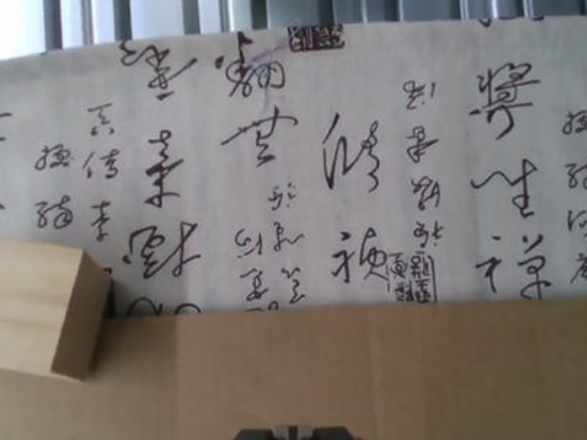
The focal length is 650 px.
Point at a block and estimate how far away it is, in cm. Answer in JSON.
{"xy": [21, 299], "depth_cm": 30.5}
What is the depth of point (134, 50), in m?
0.356
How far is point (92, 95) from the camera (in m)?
0.373
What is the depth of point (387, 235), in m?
0.382
